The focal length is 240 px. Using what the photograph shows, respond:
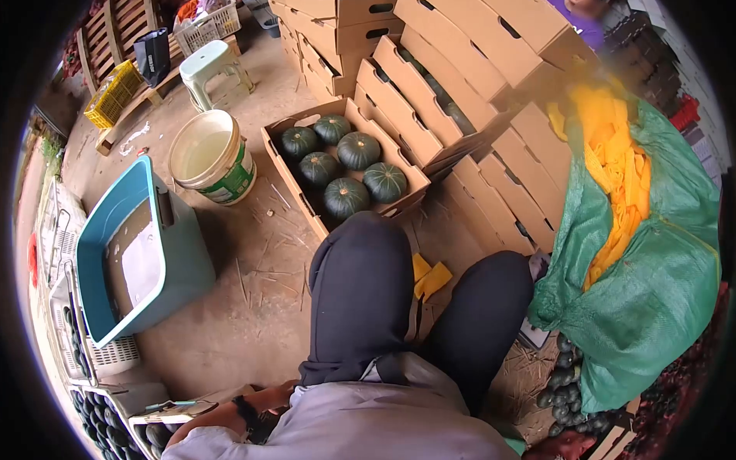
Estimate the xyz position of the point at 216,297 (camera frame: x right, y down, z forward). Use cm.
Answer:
(-53.5, 23.6, 69.0)

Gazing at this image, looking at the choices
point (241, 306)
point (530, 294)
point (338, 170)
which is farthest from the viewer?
point (241, 306)

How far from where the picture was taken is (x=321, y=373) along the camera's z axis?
343 millimetres

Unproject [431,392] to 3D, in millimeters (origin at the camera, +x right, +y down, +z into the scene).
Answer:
(95, 250, 293)

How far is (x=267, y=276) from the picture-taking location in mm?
724

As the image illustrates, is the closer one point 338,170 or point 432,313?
point 338,170

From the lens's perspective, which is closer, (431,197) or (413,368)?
(413,368)

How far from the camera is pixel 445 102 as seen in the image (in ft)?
1.652

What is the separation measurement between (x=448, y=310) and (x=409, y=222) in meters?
0.389

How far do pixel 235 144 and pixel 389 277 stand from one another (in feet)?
1.867

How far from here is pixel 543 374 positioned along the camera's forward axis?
0.692 m

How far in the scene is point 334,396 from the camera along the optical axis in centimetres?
26.1

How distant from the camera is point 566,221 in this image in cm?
36.1

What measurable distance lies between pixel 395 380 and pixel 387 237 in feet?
0.723

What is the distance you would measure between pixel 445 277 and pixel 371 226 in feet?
1.728

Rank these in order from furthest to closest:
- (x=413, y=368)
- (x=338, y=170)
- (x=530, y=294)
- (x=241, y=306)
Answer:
1. (x=241, y=306)
2. (x=338, y=170)
3. (x=530, y=294)
4. (x=413, y=368)

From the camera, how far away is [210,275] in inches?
27.15

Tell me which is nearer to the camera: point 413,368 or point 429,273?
point 413,368

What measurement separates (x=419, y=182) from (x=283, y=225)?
0.479 metres

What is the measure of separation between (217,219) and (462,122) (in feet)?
2.791

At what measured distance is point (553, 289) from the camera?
399mm

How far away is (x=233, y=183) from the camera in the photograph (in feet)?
2.148

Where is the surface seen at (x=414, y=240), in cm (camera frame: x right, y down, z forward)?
(15.4, 3.5, 78.6)
